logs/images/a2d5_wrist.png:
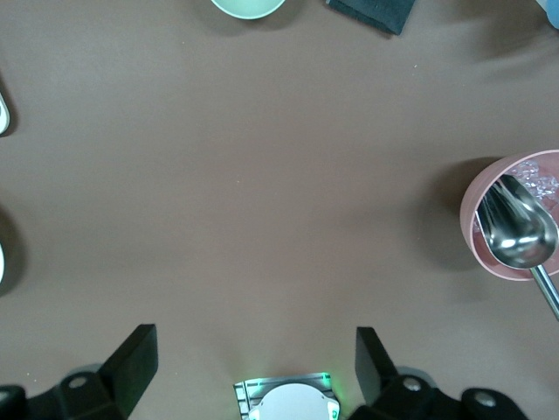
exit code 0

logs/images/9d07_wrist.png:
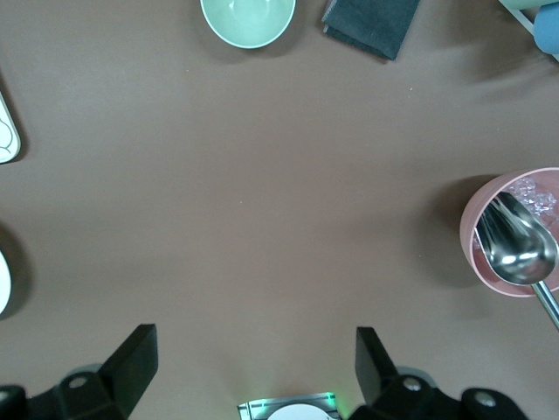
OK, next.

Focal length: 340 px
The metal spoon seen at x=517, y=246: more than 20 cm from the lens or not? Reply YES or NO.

YES.

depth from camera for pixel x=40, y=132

51.3 cm.

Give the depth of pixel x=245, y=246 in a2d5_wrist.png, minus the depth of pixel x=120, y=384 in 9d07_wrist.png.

46.1 cm.

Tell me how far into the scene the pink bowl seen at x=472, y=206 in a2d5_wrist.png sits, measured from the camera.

46.9 cm.

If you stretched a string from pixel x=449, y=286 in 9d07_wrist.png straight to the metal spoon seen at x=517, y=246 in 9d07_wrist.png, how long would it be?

13.6 cm.

